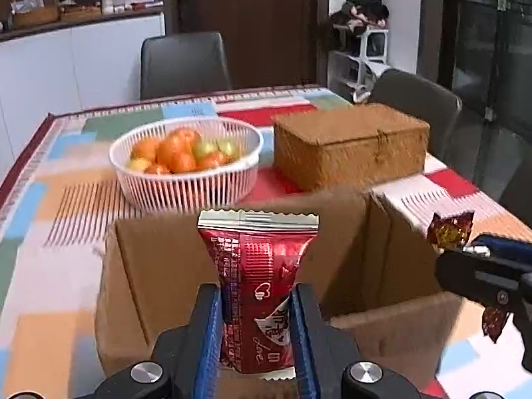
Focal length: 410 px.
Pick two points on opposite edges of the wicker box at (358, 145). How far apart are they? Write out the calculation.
Actual size ≈ 27.5 cm
Edges: (274, 149), (427, 143)
Size in the image = √((427 − 274)² + (149 − 143)²) = 153 px
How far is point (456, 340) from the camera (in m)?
0.373
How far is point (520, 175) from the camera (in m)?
0.658
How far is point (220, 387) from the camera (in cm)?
22.1
